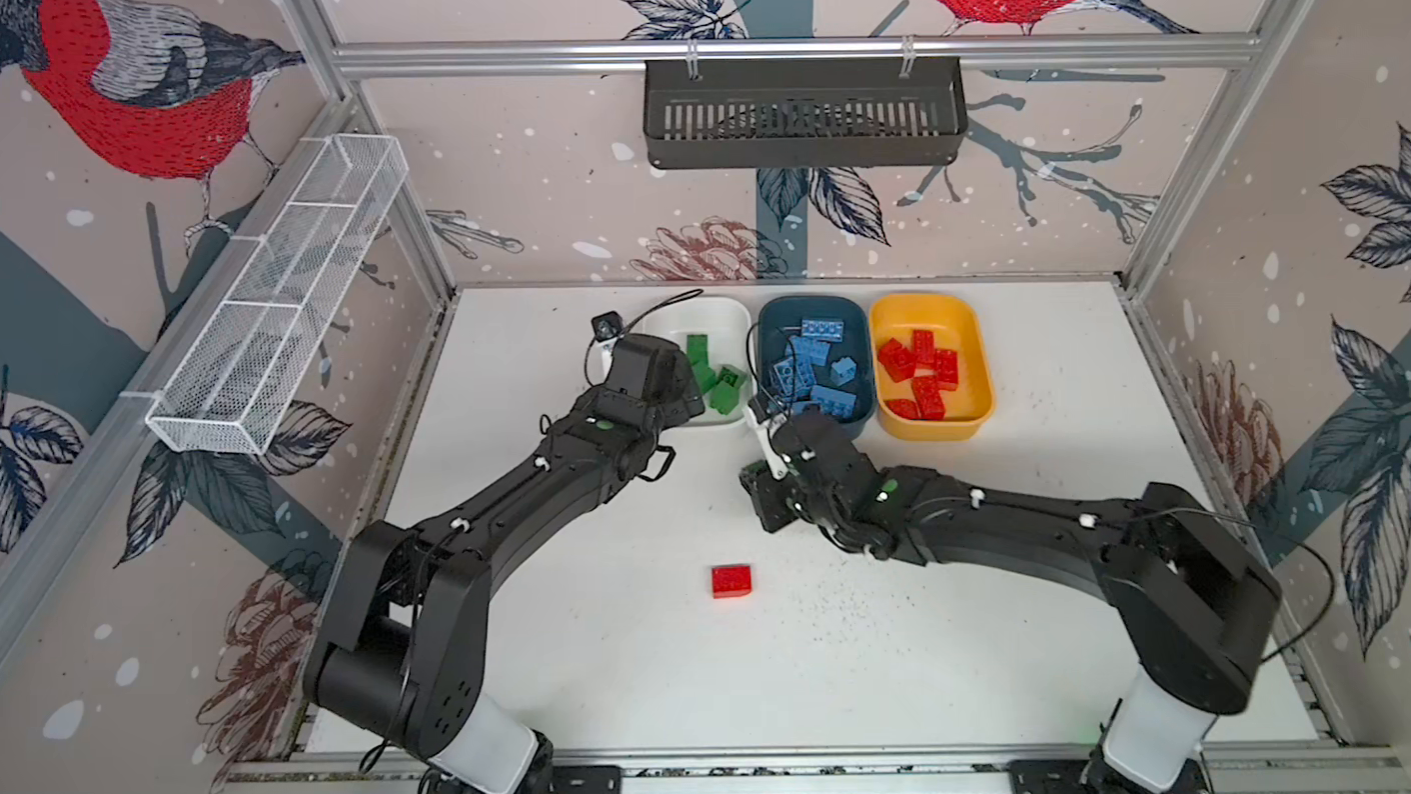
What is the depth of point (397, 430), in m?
1.115
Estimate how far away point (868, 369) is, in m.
1.046
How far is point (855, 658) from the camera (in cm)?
84.5
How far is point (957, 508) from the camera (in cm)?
59.5
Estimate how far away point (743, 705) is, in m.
0.822
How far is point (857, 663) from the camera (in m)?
0.841
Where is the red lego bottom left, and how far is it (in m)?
(729, 581), 0.893 m
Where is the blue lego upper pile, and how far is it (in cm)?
(833, 331), 115.0 cm
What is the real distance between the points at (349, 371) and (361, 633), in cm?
66.3
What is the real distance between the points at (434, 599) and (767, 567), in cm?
52.4
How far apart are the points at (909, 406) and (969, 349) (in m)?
0.138
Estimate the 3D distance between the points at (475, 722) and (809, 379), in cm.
65.0
